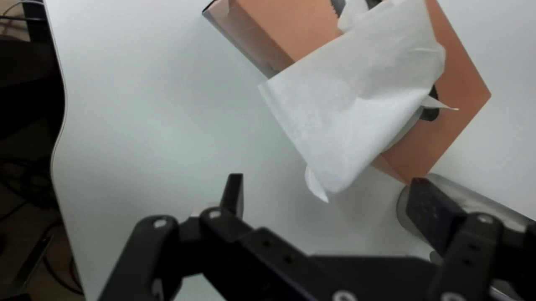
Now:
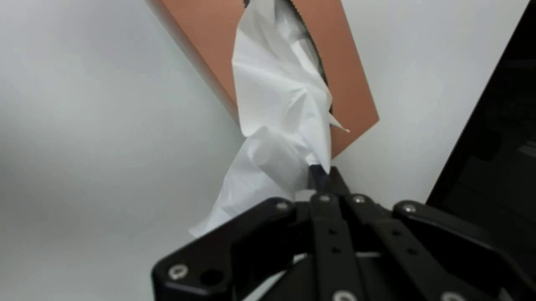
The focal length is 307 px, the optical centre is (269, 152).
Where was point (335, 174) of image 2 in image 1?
on the gripper
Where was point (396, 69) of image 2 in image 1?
[486, 43]
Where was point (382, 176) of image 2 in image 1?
[494, 163]
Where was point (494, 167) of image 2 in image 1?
out of view
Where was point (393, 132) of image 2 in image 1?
[496, 112]
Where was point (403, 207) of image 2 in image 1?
on the gripper
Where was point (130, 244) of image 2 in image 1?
hidden
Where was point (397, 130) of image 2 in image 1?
[500, 109]
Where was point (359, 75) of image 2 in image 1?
[461, 52]
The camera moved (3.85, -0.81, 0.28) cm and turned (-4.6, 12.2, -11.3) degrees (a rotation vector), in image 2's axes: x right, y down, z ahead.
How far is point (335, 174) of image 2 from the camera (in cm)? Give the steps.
In image 1: it moves with the camera, so can't triangulate
Depth by eye ≈ 15.6 cm
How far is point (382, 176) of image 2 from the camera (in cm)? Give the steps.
In image 1: (494, 163)
Lens distortion: small
Without the rotation = (494, 163) rotated by (4.6, -12.2, 11.3) degrees = (402, 171)
Parallax in x = 402 − 382 = 20 px
Pixels from centre = 402 − 269 = 133 px
Depth = (focal length × move right − pixels from centre × move ahead) ÷ parallax = (307 × 3.85 − 133 × 0.28) ÷ 20 = (1181.95 − 37.24) ÷ 20 = 1144.71 ÷ 20 = 57.2 cm
